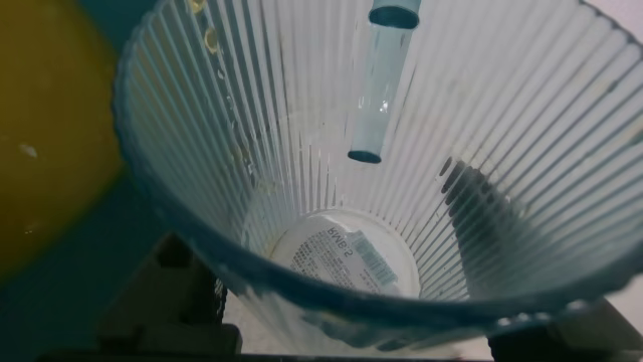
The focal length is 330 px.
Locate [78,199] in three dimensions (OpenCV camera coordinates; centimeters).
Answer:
(-13.7, 0.8, 18.4)

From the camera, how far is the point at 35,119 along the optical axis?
0.17 meters

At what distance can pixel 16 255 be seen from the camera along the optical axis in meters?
0.16

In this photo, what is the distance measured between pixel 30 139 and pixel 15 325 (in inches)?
3.66

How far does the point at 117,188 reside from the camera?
0.20 metres

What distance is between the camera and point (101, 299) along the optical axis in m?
0.19

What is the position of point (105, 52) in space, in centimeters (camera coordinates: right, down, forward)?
(-13.1, -8.1, 19.8)

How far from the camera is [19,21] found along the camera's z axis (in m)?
0.17

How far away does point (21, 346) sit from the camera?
0.521ft

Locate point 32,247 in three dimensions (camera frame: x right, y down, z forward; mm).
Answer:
(-148, 33, 166)

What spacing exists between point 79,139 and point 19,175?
3.4cm

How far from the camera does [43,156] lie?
0.17 m

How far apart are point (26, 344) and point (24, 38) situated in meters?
0.16

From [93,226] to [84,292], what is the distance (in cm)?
3.7

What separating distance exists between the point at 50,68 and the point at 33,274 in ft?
0.36

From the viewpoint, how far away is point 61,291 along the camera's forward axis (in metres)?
0.17

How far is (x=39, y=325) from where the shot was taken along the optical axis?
0.542ft

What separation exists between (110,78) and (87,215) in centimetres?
8.4
